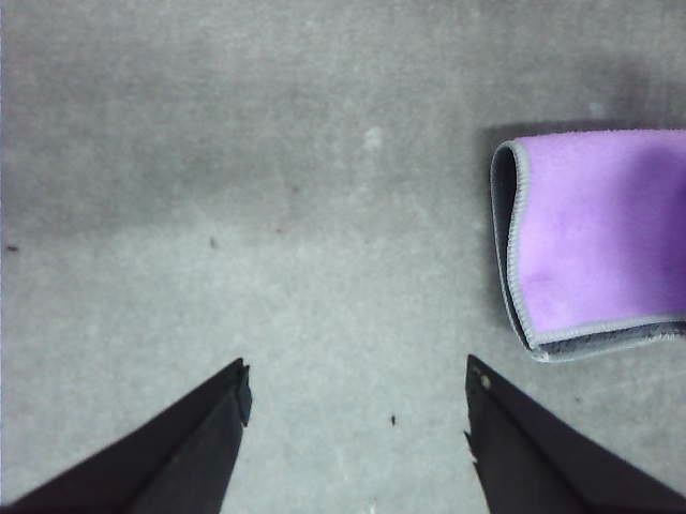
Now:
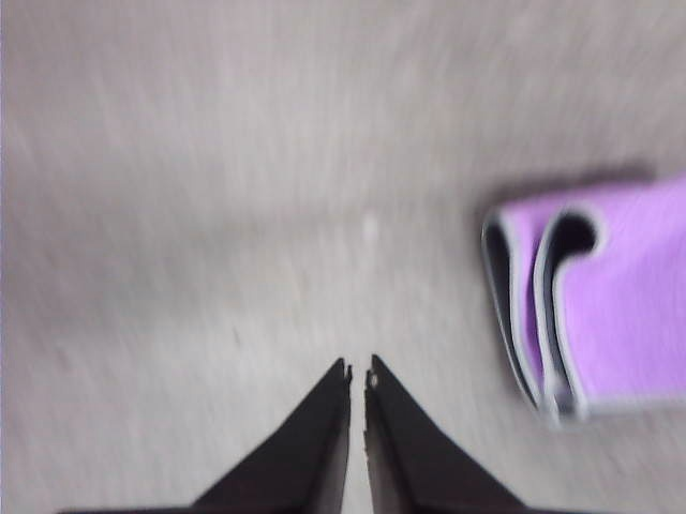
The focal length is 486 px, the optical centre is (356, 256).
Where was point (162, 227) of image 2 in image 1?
[129, 107]
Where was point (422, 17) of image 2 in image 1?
out of view
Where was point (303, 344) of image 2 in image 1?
[287, 259]
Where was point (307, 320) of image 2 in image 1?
[293, 233]
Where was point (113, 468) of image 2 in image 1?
[71, 373]
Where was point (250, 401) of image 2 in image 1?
[225, 313]
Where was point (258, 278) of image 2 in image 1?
[242, 181]
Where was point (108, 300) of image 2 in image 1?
[64, 189]
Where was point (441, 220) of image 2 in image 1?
[450, 135]
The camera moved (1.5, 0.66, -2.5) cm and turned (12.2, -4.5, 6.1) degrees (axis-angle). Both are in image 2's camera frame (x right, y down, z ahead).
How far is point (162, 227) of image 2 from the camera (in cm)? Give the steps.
Same point in image 1: (129, 107)
Lens distortion: small
With the camera's turn undone = (129, 107) rotated by (-12.2, 4.5, -6.1) degrees = (173, 239)
Disparity in y = 239 - 227 = 12 px
Pixels from centre = 239 - 256 = -17 px
Depth = (focal length * move down - pixels from centre * move ahead) / disparity = (486 * 0.66 - (-17) * (-2.5)) / 12 = (320.76 - 42.5) / 12 = 278.26 / 12 = 23.2 cm
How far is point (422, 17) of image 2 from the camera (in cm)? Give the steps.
Same point in image 1: out of view, so can't triangulate
Depth ~ 28.0 cm
